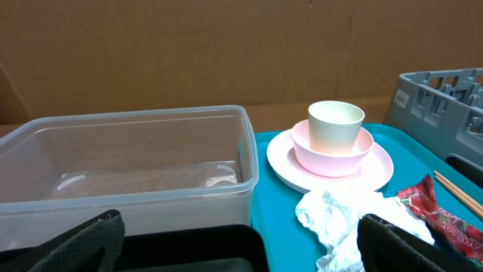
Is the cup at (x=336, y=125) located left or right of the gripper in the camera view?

right

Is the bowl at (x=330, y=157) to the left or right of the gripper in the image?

right

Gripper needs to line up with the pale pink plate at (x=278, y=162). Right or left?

right

